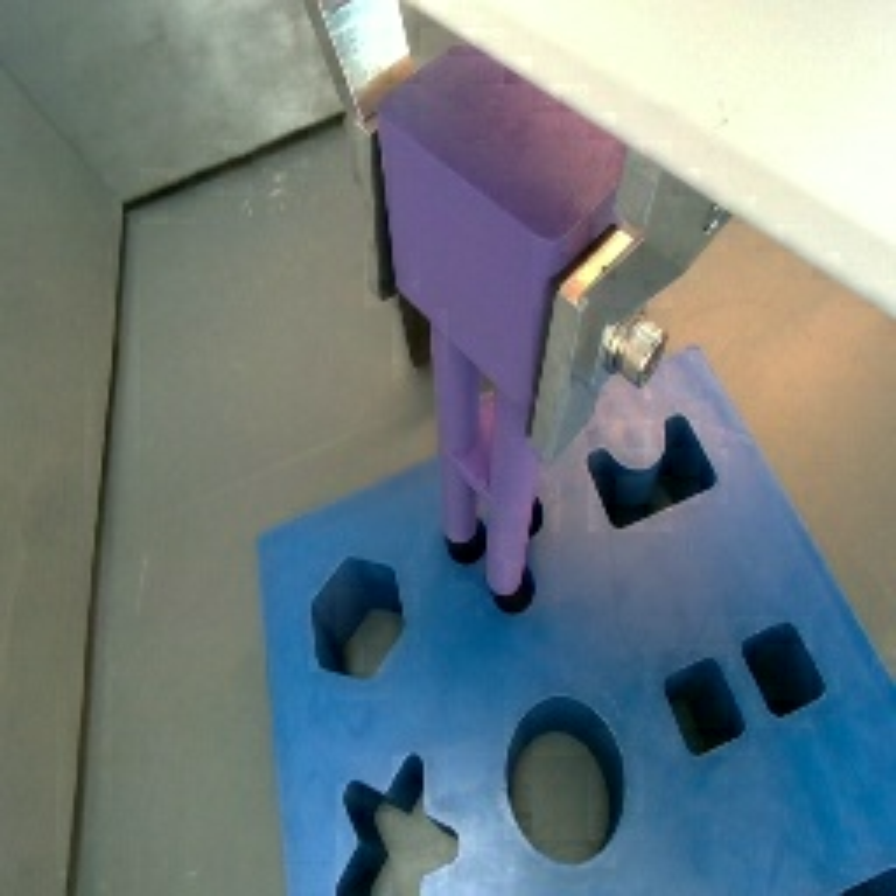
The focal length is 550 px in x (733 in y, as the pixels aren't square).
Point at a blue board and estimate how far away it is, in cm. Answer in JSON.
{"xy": [687, 624], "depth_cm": 21.7}
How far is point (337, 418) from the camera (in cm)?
34.9
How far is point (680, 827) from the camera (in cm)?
18.9
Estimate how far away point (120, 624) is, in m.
0.31
